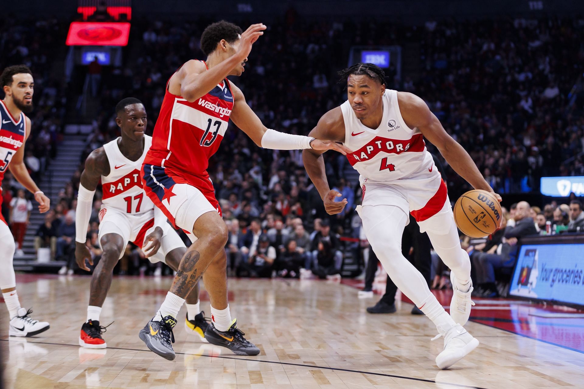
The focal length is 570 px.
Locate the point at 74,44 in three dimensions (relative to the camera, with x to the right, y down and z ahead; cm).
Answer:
(-869, -601, 2272)

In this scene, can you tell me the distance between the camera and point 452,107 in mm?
20250

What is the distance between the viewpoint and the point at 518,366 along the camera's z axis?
3.73m

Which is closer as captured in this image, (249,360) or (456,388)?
(456,388)

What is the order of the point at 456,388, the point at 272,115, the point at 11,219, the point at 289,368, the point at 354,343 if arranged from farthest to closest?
the point at 272,115, the point at 11,219, the point at 354,343, the point at 289,368, the point at 456,388

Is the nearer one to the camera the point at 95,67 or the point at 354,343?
the point at 354,343

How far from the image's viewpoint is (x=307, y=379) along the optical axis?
335 cm

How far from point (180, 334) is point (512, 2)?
2334 centimetres

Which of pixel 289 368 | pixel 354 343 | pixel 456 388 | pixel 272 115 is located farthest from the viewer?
pixel 272 115

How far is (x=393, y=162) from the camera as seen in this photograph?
4.13 metres

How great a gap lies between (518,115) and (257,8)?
12202mm

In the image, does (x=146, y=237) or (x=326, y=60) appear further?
(x=326, y=60)

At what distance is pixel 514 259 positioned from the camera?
29.9 ft

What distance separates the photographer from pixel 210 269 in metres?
4.09

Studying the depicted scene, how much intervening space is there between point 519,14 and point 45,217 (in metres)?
20.0

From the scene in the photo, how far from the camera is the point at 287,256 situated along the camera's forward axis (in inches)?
556

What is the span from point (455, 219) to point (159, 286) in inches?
304

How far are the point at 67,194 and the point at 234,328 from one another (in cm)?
1364

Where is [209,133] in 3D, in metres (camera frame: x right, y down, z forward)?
(-0.57, -0.42, 3.93)

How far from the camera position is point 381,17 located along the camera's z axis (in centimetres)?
2473

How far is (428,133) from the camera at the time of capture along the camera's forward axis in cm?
397

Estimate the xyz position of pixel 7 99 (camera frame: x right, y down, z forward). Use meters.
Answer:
(-2.56, -0.85, 5.11)

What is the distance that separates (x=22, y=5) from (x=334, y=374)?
1025 inches
